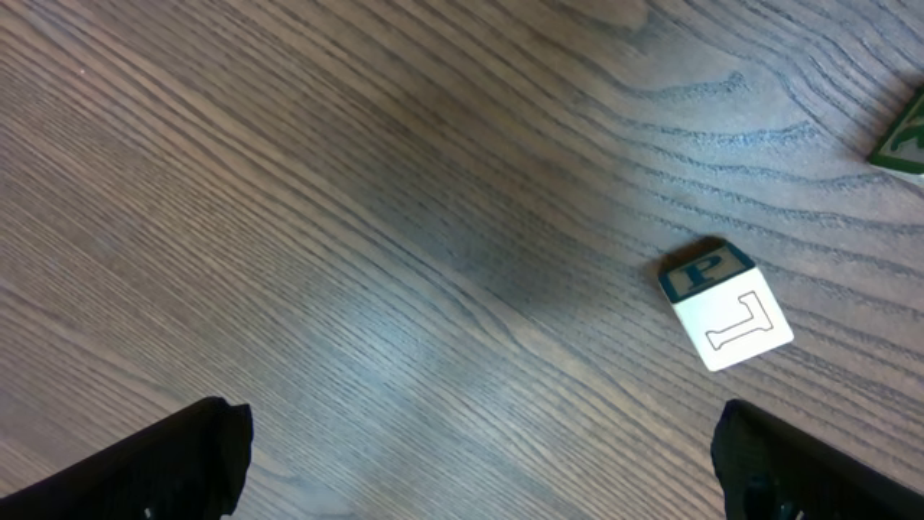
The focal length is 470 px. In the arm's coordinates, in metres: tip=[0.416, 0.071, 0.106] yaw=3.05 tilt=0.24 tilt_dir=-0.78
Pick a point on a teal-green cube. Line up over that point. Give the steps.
Teal-green cube: pixel (897, 158)
Going straight down, the gripper lands at: (509, 263)
Offset right in the picture: about 0.122 m
Offset up in the picture: about 0.049 m
Picture right, in the arm's axes = (cos(yaw), sin(yaw)) = (cos(3.05), sin(3.05)) = (-0.996, 0.091)
Picture up, in the arm's axes = (-sin(yaw), cos(yaw)) = (-0.091, -0.996)
Move = offset right * picture right + offset up * picture up = 0.122 * (-0.996, 0.091) + 0.049 * (-0.091, -0.996) = (-0.126, -0.038) m
Goal = tip + move = (0.416, 0.071) + (-0.126, -0.038) = (0.290, 0.033) m
Length of the move = sqrt((-0.126)^2 + (-0.038)^2) = 0.132 m
Lined up to begin with (within 0.02 m)? 0.132 >= 0.02, so no
